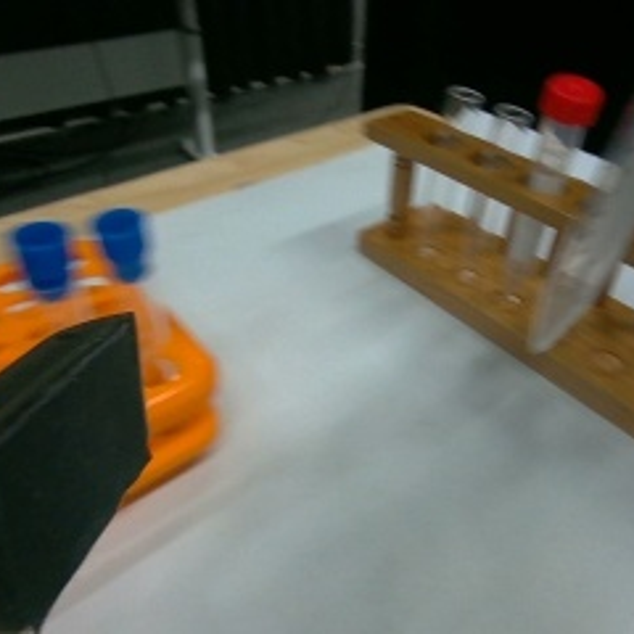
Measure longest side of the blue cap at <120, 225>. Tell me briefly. 2.2 cm, roughly.
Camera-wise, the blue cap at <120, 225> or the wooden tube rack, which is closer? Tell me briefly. The closer one is the blue cap.
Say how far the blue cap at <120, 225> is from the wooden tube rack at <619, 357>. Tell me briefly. Around 23.1 cm, point to point.
